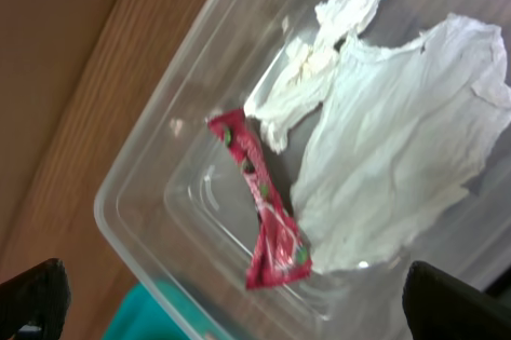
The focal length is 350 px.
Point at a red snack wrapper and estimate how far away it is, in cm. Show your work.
Location: (266, 215)
Edge pixels: (240, 109), (281, 285)
Size in pixels = sqrt((281 - 240)**2 + (285 - 109)**2) = 181 px
Actual size ~ 13.5 cm
Depth = focal length * actual size / size in pixels = 350 * 13.5 / 181 = 26.1 cm
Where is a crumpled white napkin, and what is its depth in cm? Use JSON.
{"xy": [391, 163], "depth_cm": 24.2}
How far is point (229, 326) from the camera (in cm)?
31.2
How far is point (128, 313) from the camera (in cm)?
35.4
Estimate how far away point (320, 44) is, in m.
0.255
